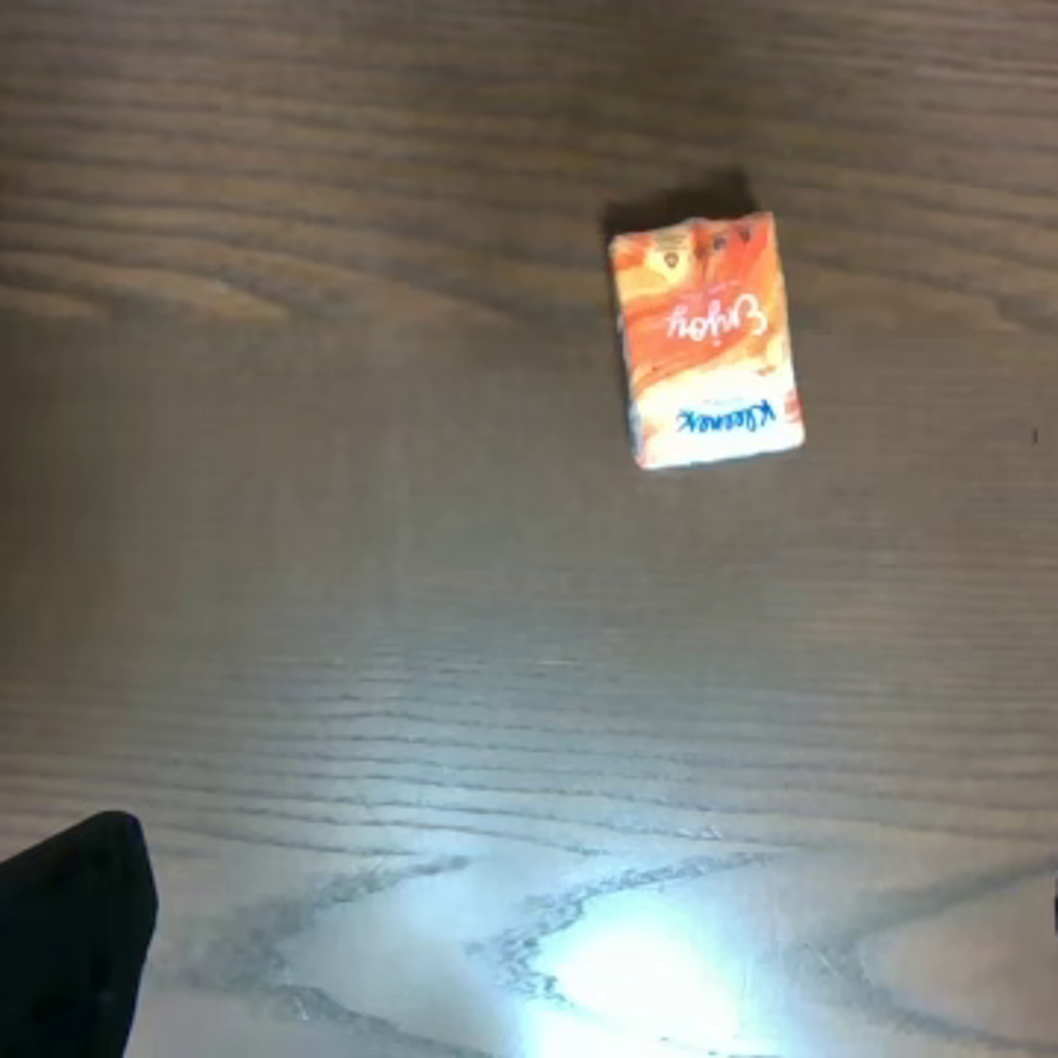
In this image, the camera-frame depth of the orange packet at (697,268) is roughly 11.6 in.
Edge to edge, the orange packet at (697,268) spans 2.0 in.
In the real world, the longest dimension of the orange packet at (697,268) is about 2.9 in.
